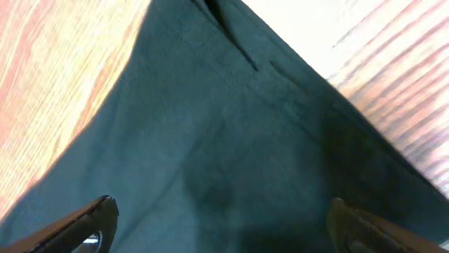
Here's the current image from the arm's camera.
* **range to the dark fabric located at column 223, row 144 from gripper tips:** 6.5 cm
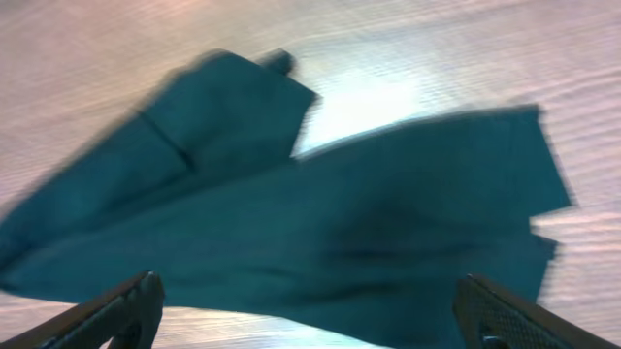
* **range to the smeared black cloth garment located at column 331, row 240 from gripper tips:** 22.7 cm
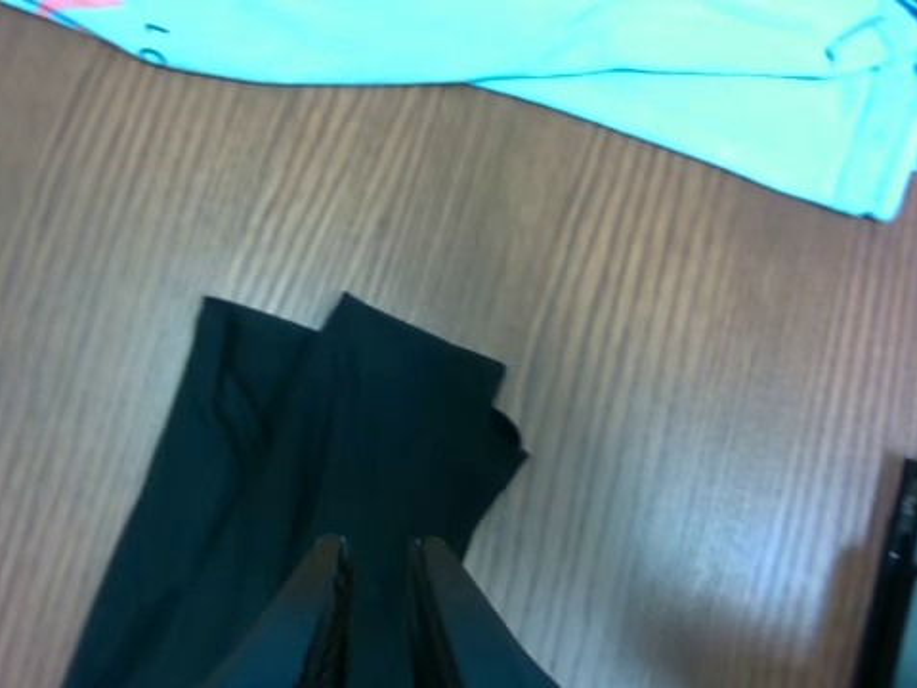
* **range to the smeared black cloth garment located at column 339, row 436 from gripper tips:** 23.2 cm
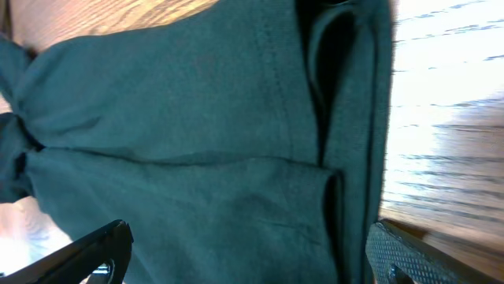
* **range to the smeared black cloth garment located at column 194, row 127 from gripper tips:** 7.5 cm
